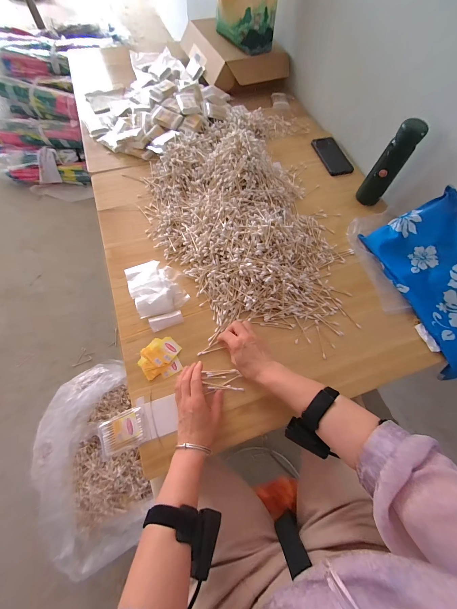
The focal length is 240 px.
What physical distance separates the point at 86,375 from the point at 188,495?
631 mm

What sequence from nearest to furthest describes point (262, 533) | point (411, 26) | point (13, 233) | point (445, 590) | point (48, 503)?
point (445, 590)
point (262, 533)
point (411, 26)
point (48, 503)
point (13, 233)

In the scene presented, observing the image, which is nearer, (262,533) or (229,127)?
(262,533)

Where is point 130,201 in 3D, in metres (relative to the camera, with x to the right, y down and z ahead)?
(-0.252, -0.264, 0.606)

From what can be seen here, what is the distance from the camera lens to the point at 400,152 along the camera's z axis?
50.0cm

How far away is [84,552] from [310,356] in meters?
0.786

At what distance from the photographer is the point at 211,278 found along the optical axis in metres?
0.501

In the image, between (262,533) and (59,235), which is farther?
(59,235)

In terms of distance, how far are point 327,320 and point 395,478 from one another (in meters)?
0.288

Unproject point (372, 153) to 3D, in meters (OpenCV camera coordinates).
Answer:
(0.378, -0.397, 0.621)

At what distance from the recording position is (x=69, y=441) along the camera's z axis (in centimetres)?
66.0

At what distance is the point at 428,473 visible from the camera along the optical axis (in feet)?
0.777

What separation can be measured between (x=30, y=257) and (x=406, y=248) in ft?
4.809

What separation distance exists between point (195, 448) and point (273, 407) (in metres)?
0.146

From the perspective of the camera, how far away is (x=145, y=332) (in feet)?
1.632

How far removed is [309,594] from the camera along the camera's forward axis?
0.221 metres

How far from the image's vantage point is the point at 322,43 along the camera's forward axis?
0.678m

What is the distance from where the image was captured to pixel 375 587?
0.202 metres

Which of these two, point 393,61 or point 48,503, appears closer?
point 393,61

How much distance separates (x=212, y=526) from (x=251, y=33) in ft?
3.966

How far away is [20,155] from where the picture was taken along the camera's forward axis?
47.91 inches

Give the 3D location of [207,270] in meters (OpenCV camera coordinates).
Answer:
(-0.045, -0.073, 0.512)

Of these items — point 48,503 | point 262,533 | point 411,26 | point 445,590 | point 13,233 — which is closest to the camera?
point 445,590
